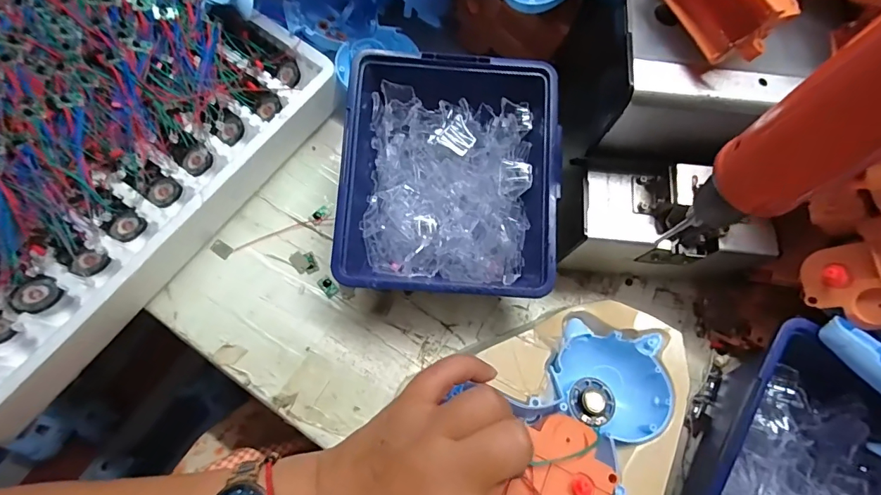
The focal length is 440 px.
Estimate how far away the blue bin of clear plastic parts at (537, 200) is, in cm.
31.8
